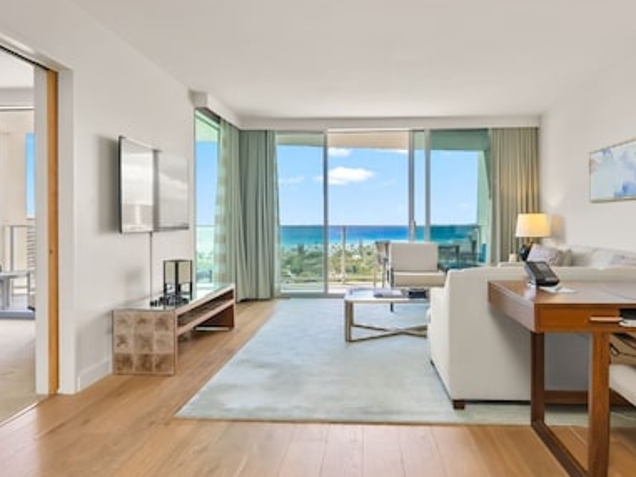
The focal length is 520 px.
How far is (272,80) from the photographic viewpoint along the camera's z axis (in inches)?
194

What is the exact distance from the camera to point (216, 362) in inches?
153

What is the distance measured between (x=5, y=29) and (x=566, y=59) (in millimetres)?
3914

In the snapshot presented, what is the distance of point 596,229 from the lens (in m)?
4.86

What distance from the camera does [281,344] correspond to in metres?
4.41

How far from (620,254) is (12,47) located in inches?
170

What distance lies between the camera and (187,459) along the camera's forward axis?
2354mm

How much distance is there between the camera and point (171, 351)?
3597 mm

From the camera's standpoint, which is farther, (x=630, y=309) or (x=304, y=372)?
(x=304, y=372)

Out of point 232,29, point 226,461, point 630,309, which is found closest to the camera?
point 630,309

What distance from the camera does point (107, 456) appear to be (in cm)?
241

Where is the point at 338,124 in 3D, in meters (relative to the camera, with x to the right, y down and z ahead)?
(0.27, -1.49, 6.72)

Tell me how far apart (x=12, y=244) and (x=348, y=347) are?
4.39 m

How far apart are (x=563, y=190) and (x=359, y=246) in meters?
2.81

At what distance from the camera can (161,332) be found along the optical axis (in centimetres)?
364

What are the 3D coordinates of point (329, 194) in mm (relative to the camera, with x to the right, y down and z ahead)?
(170, -602, 7047)

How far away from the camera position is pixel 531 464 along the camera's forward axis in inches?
88.1

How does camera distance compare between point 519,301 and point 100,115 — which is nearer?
point 519,301

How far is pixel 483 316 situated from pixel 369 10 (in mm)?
1968

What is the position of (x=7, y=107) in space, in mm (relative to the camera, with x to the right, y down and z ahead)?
(-3276, -1392, 5657)

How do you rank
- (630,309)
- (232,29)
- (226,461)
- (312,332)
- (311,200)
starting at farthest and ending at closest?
1. (311,200)
2. (312,332)
3. (232,29)
4. (226,461)
5. (630,309)

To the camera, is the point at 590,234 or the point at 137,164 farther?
the point at 590,234

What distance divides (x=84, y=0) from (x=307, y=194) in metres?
4.27
